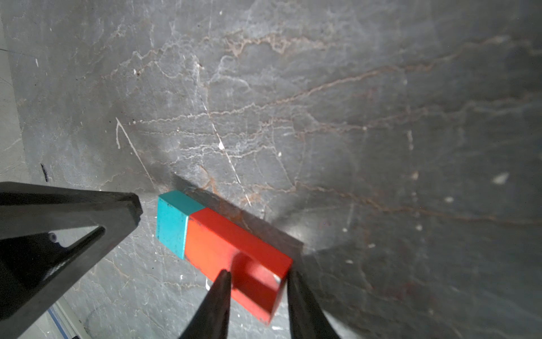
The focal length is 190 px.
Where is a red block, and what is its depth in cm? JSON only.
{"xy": [221, 246], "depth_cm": 9.9}
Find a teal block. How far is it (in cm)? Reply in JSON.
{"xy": [177, 205], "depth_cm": 11.5}
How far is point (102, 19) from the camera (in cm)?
14.6
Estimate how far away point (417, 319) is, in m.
0.07
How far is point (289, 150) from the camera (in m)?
0.09
